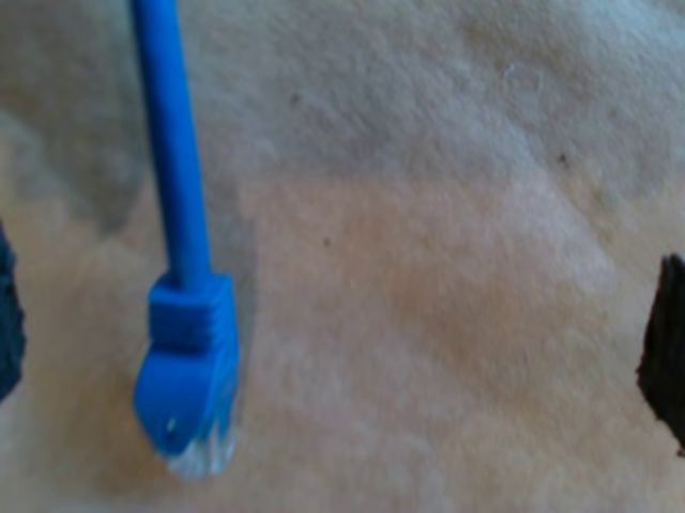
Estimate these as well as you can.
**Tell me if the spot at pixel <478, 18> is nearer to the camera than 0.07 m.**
No

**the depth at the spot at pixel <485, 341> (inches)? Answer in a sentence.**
From the lens, the spot at pixel <485, 341> is about 4.7 in away.

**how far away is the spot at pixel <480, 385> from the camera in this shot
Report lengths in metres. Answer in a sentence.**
The spot at pixel <480, 385> sits 0.123 m from the camera.

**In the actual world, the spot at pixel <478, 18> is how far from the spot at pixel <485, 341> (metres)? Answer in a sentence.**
The Euclidean distance from the spot at pixel <478, 18> to the spot at pixel <485, 341> measures 0.056 m.

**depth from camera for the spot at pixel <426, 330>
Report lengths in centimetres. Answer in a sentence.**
From the lens, the spot at pixel <426, 330> is about 11.8 cm away.

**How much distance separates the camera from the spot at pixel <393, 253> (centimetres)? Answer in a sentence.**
The distance between the lens and the spot at pixel <393, 253> is 11.3 cm.

